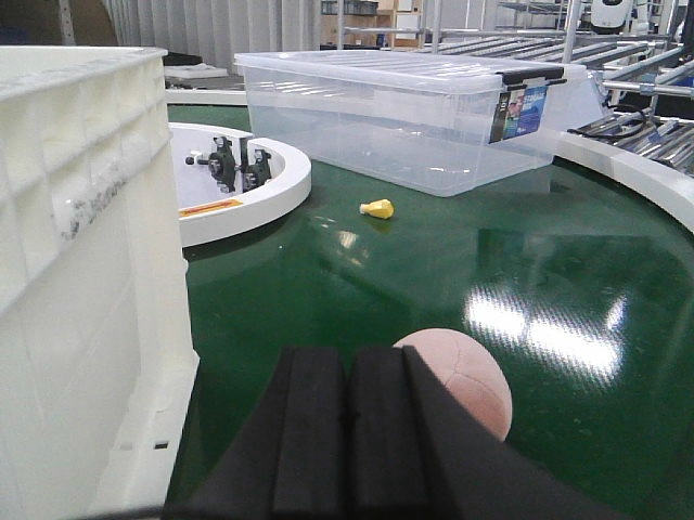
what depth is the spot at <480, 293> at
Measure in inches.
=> 21.2 inches
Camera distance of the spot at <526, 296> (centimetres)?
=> 53.4 centimetres
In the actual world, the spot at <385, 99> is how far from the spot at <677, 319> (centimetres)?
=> 50.8 centimetres
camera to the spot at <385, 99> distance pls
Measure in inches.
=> 32.8 inches
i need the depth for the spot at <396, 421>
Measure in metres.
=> 0.092 metres
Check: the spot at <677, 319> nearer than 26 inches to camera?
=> Yes
